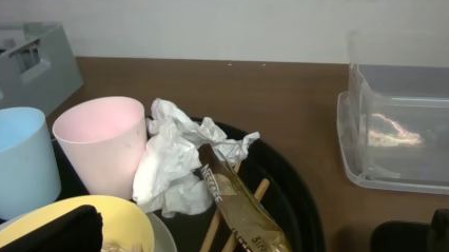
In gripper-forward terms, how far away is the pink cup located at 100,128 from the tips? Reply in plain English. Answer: Depth-wise, along the approach, the pink cup located at 100,128 lies in front of the fingers by 22.0 cm.
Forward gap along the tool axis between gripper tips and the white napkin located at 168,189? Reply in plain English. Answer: In the pointing direction, the distance still to close between the jaws and the white napkin located at 168,189 is 17.8 cm.
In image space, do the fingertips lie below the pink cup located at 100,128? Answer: Yes.
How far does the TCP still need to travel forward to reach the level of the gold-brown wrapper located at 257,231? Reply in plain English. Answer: Counting only the direction the gripper points, the gold-brown wrapper located at 257,231 is ahead of the jaw tips by 12.8 cm.
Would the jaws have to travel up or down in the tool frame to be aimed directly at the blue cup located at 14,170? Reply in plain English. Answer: For pointing at the blue cup located at 14,170, the required vertical shift in the gripper's own frame is down.
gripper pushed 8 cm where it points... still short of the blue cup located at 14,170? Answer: Yes.
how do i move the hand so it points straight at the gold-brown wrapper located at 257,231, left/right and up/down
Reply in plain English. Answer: In the wrist camera view, aligning the jaws with the gold-brown wrapper located at 257,231 takes a move of 0.5 cm to the left and 13.3 cm down.
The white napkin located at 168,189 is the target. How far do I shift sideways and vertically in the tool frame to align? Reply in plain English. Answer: To line the gripper up with the white napkin located at 168,189 in its own frame, it should move 8.8 cm to the left and 13.4 cm down.
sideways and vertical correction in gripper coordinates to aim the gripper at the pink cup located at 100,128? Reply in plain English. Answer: In the gripper's frame, pointing the fingers straight at the pink cup located at 100,128 calls for a shift of 16.1 cm to the left and 9.4 cm down.
